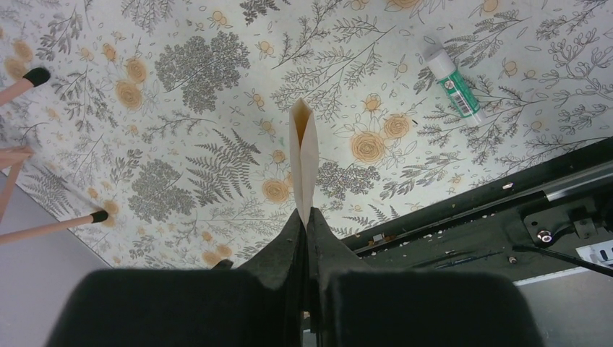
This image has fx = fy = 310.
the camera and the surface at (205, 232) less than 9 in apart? no
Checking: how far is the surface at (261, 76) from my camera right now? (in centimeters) About 36.3 cm from the camera.
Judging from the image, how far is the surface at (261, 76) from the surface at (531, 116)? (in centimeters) Looks like 29.1 cm.
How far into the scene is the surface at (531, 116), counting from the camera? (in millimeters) 314 mm from the camera.
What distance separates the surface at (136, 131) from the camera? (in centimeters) About 45.0 cm from the camera.
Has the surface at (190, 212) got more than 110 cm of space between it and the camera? no
